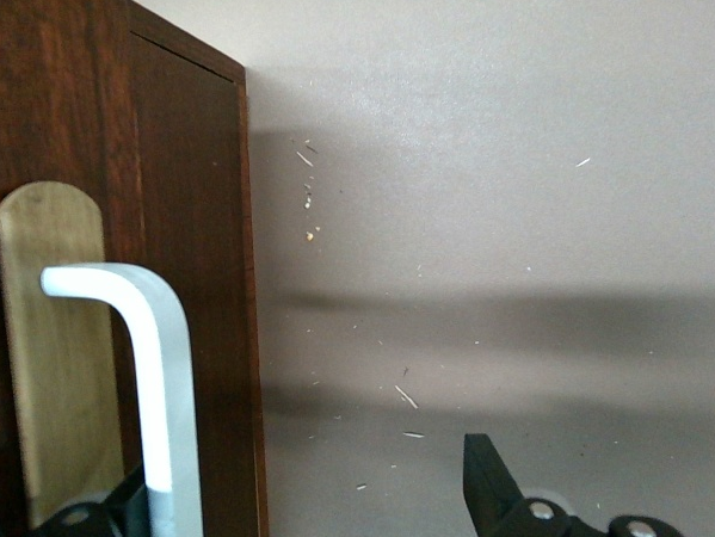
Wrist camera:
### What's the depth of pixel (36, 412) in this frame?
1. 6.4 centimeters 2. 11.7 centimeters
2

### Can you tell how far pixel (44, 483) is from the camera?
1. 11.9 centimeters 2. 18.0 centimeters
1

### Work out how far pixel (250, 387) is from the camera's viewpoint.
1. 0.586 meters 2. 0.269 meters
2

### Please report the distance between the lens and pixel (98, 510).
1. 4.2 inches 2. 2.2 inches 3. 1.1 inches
1

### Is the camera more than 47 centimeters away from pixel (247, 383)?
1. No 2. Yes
1

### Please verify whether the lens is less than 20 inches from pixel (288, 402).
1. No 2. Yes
2

